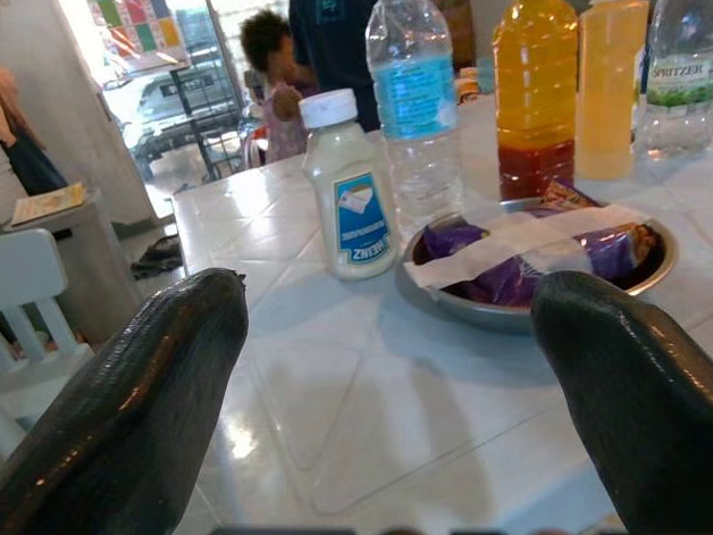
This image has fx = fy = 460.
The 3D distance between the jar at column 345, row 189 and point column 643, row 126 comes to 36.8 centimeters.
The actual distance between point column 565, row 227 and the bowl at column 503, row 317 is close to 9.2 centimeters.
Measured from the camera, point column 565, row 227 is 29.8 centimeters away.
